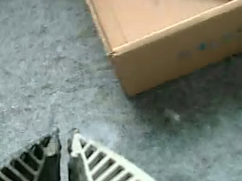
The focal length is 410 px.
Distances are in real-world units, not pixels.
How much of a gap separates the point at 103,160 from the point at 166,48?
10.8 centimetres

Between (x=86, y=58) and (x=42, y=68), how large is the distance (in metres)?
0.031

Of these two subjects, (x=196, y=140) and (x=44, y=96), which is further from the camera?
(x=44, y=96)

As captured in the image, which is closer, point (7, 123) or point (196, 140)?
point (196, 140)

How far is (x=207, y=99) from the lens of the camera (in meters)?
0.237

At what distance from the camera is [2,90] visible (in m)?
0.271

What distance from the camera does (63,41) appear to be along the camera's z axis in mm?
277

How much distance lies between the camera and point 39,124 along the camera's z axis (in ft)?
0.833

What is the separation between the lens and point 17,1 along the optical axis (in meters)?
0.302

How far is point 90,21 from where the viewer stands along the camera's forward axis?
27.9 centimetres

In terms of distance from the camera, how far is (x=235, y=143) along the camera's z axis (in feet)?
0.737

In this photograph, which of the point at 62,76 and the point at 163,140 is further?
the point at 62,76

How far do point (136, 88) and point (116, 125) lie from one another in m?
0.025

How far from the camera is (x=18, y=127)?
0.841 feet

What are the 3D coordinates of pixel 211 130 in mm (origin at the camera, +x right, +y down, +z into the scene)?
(49, 22, 230)

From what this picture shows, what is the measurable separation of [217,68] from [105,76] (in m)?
0.067

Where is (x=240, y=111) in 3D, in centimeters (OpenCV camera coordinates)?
(6.4, 1.1, 23.1)

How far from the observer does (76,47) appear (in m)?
0.273

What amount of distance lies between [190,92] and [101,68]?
0.058 meters

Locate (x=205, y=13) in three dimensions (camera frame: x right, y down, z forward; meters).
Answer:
(0.040, -0.036, 0.197)

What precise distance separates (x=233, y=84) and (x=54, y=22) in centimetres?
12.8
